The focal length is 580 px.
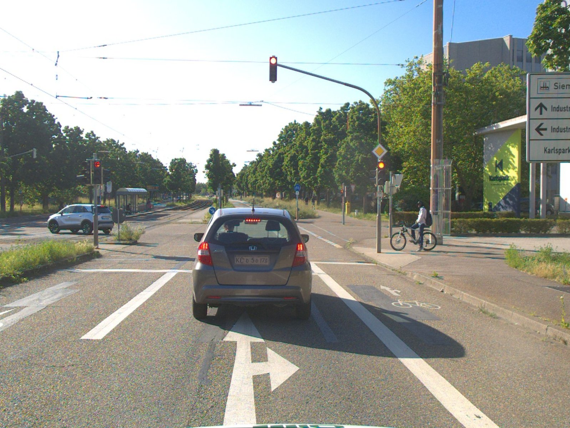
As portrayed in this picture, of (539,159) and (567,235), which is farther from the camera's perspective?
(567,235)

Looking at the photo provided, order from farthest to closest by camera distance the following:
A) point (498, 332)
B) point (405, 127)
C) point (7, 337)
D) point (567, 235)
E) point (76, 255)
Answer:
point (405, 127)
point (567, 235)
point (76, 255)
point (498, 332)
point (7, 337)

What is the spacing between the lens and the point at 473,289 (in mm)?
10573

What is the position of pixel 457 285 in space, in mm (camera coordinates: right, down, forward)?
(3350, 1322, 11260)

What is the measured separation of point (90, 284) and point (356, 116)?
47.4m

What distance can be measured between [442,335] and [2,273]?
867cm

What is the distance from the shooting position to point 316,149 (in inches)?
3088

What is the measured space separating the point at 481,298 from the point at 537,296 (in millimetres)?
974

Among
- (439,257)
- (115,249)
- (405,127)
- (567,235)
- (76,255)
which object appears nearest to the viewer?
(76,255)

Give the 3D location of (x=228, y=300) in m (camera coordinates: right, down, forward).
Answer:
(-0.75, 1.09, 7.59)

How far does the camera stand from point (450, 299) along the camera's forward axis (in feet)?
33.8

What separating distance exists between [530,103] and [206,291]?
8407 millimetres

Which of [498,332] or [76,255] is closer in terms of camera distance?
[498,332]

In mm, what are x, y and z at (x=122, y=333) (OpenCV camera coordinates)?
(-1994, 1398, 7013)

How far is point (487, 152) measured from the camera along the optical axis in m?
54.9

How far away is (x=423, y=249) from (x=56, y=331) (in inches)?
649

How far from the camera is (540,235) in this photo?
110ft

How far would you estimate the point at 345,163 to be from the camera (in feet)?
178

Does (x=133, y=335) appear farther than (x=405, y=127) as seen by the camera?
No

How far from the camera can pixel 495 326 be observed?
798cm

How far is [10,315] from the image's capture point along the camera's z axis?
788cm

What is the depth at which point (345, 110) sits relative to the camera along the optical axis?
69.3 metres

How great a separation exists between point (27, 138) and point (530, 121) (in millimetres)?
64298
